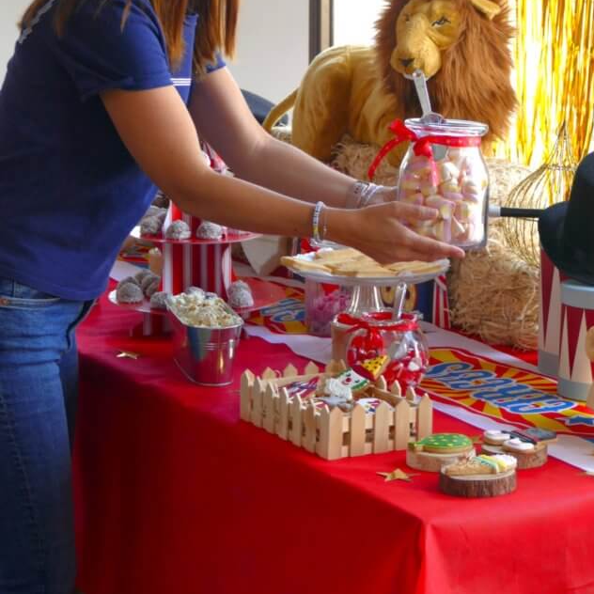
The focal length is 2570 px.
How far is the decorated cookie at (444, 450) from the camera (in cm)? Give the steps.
Endpoints: (407, 465), (470, 438)
True size ≈ 9.5 cm
Apparent size = √((470 − 407)² + (465 − 438)²) = 69 px
Depth = focal length × true size / apparent size = 2570 × 9.5 / 69 = 353.8 cm
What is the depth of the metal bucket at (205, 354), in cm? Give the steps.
Endpoints: (169, 312), (229, 384)
True size ≈ 14.2 cm
Apparent size = √((229 − 169)² + (384 − 312)²) = 94 px
Depth = focal length × true size / apparent size = 2570 × 14.2 / 94 = 388.2 cm
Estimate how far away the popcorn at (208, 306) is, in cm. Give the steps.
Endpoints: (167, 309), (237, 313)
True size ≈ 10.9 cm
Apparent size = √((237 − 167)² + (313 − 309)²) = 70 px
Depth = focal length × true size / apparent size = 2570 × 10.9 / 70 = 400.2 cm
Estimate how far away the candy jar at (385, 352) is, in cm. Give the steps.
Endpoints: (333, 351), (426, 351)
True size ≈ 13.8 cm
Apparent size = 426 − 333 = 93 px
Depth = focal length × true size / apparent size = 2570 × 13.8 / 93 = 381.4 cm
